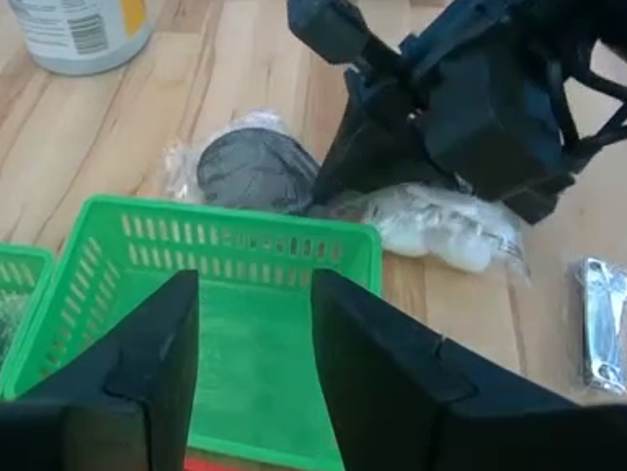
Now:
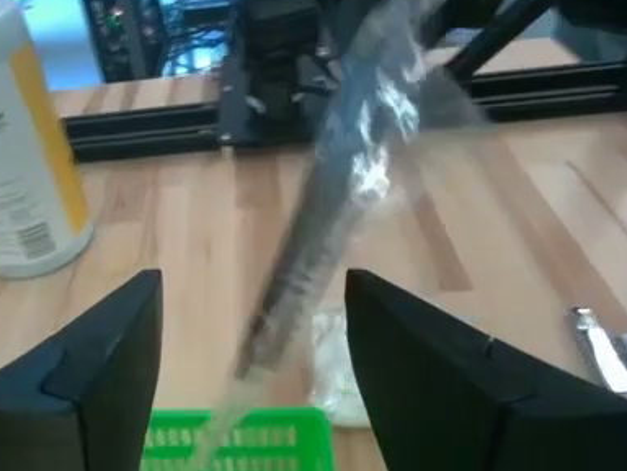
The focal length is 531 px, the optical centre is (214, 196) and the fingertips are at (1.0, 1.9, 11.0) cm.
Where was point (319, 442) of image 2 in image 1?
[366, 258]
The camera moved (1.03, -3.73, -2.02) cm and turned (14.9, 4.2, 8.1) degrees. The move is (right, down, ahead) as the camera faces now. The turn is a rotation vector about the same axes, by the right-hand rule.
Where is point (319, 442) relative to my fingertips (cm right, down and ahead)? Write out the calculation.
Same point in image 1: (366, 258)
Lens distortion: small
Without the rotation = (366, 258) rotated by (-14.9, -4.2, -8.1) degrees = (350, 382)
Shift in y = 382 - 442 = -60 px
Pixels from centre = 382 - 196 = 186 px
Depth = (focal length × move down - pixels from centre × move ahead) / shift = (531 × (-3.73) - 186 × (-2.02)) / (-60) = (-1980.63 - (-375.72)) / (-60) = -1604.91 / (-60) = 26.7 cm
Right of the camera = (x - centre x) × depth / focal length = (319 - 214) × 26.7 / 531 = 5.3 cm
Down from the camera = (y - centre y) × depth / focal length = (442 - 196) × 26.7 / 531 = 12.4 cm
Offset = (right, down, depth) - fingertips = (5.3, 12.4, 26.7) - (1.0, 1.9, 11.0) = (4.3, 10.5, 15.7) cm
Between the fingers? no
